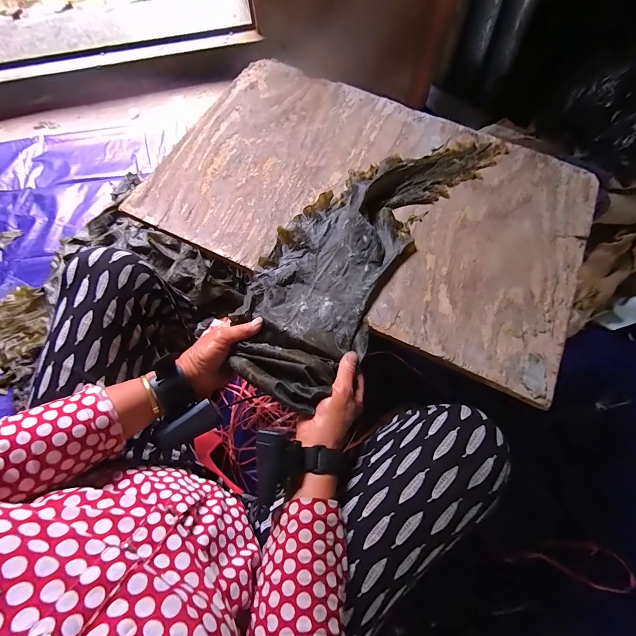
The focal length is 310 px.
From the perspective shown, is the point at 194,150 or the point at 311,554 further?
the point at 194,150

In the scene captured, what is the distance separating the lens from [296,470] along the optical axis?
1.066 feet

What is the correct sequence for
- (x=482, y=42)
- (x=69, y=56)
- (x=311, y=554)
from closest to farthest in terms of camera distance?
1. (x=311, y=554)
2. (x=482, y=42)
3. (x=69, y=56)

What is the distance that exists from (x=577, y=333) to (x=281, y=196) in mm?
846

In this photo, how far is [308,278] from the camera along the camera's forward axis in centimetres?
46.4

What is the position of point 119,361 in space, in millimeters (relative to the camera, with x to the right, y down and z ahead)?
(-255, 56, 401)

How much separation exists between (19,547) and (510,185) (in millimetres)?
724

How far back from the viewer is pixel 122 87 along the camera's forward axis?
3.923 feet

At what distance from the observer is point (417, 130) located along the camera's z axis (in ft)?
1.91

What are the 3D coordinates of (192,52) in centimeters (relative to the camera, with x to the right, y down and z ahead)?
(-47.9, -101.5, 119.0)

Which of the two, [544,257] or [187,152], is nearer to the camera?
[544,257]

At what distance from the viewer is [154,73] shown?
3.946ft

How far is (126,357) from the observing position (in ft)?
1.34

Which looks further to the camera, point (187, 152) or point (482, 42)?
point (482, 42)

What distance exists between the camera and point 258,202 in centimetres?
52.5

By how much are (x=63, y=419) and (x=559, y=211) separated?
73.6cm

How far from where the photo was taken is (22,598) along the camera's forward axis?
0.17m

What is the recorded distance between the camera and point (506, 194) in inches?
20.95

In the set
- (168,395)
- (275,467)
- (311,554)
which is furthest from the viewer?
(168,395)

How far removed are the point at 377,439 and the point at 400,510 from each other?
0.09 meters

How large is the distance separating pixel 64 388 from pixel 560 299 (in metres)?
0.67

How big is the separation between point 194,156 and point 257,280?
284 mm

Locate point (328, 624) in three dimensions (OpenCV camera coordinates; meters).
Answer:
(0.008, 0.252, 0.256)
